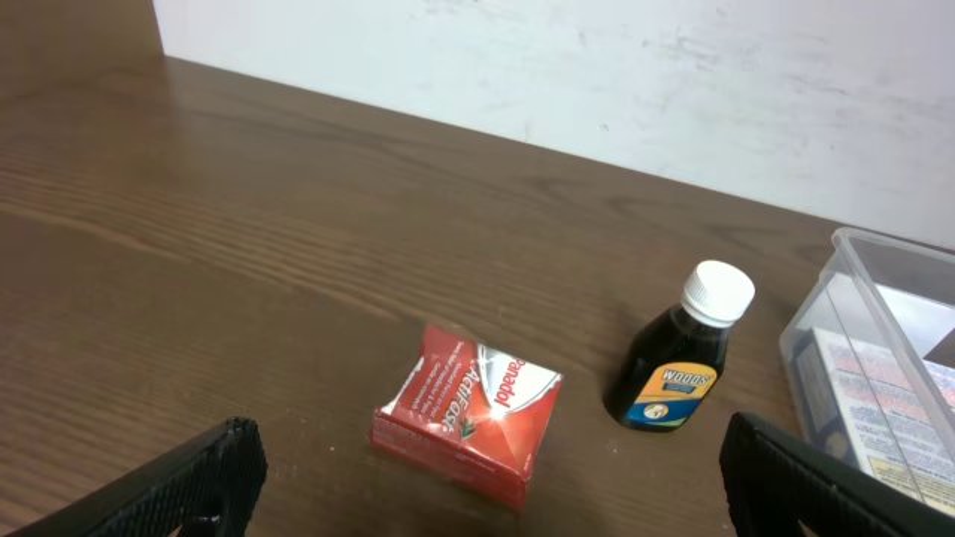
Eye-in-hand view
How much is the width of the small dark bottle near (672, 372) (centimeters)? Just about 4.6 cm.
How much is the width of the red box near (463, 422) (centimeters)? Just about 7.5 cm.
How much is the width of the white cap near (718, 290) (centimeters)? Just about 3.0 cm.
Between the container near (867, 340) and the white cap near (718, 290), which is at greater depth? The container is deeper.
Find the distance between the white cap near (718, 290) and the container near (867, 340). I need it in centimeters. Around 13.6 cm.
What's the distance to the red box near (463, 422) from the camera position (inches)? Roughly 9.5 in.
